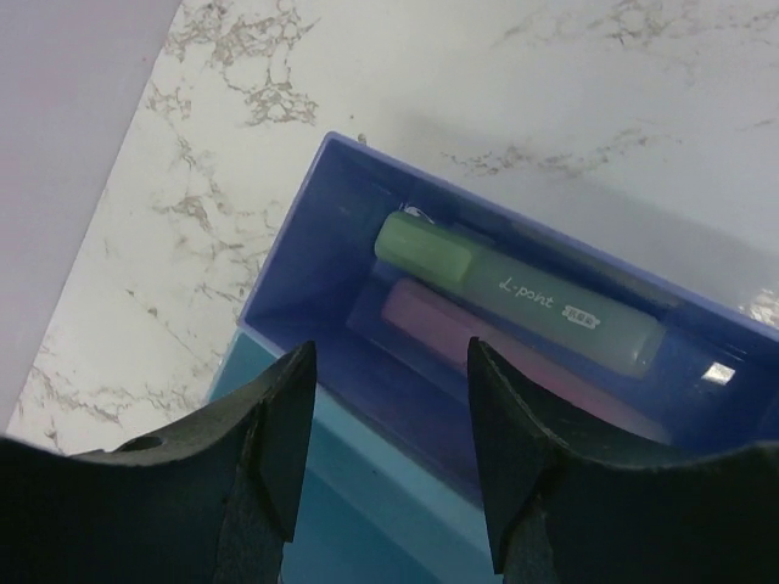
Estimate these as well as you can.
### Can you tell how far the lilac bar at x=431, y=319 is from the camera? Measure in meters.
0.194 meters.

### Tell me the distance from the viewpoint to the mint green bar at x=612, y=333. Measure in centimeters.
16.9 centimeters.

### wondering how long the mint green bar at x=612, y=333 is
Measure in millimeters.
116 millimeters.

